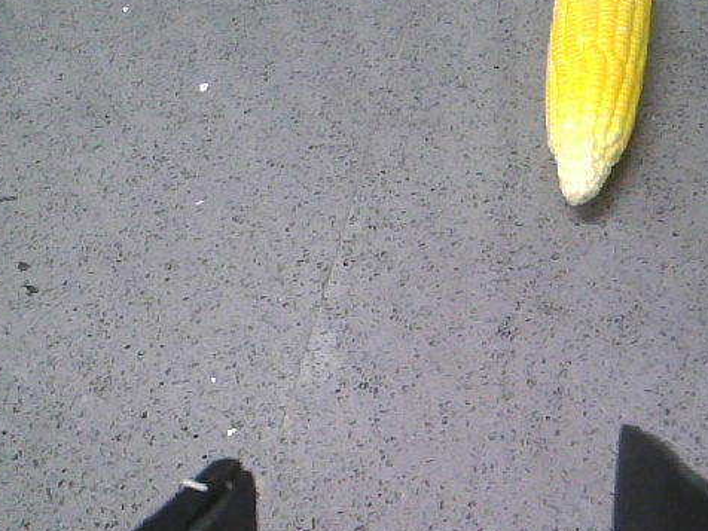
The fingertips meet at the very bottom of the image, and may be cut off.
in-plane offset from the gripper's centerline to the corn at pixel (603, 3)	Right 3.3 in and up 3.3 in
